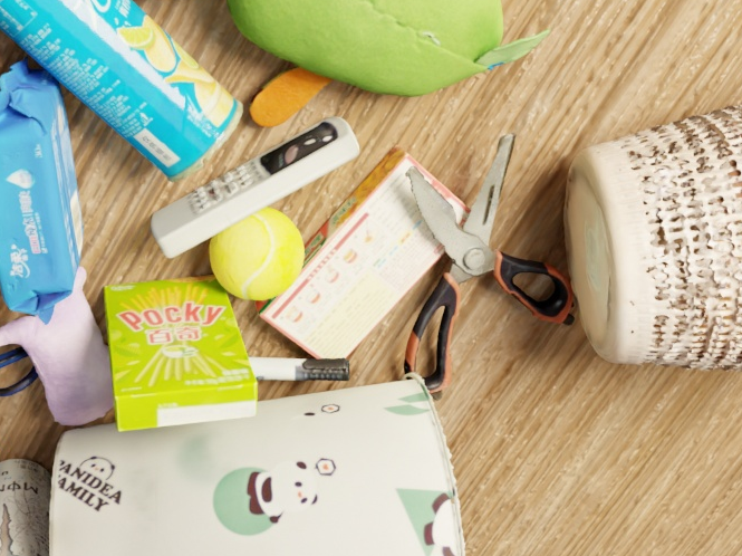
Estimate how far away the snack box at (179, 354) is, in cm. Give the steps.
Opposite edges: (173, 280), (188, 423)
Real size across the view ≈ 9.4 cm
Size in the image = √((188 − 173)² + (423 − 280)²) = 144 px
Focal length ≈ 1020 px
Depth = focal length × real size / size in the image = 1020 × 9.4 / 144 = 66.6 cm
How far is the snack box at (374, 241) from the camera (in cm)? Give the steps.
Opposite edges: (436, 178), (290, 341)
Real size across the view ≈ 15.8 cm
Size in the image = √((436 − 290)² + (341 − 178)²) = 219 px
Depth = focal length × real size / size in the image = 1020 × 15.8 / 219 = 73.6 cm
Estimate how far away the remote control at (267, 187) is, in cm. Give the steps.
Opposite edges: (155, 240), (352, 130)
Real size across the view ≈ 15.1 cm
Size in the image = √((352 − 155)² + (240 − 130)²) = 226 px
Depth = focal length × real size / size in the image = 1020 × 15.1 / 226 = 68.2 cm
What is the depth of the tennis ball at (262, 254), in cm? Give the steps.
Opposite edges: (216, 280), (300, 232)
Real size across the view ≈ 6.6 cm
Size in the image = √((300 − 216)² + (280 − 232)²) = 97 px
Depth = focal length × real size / size in the image = 1020 × 6.6 / 97 = 69.4 cm
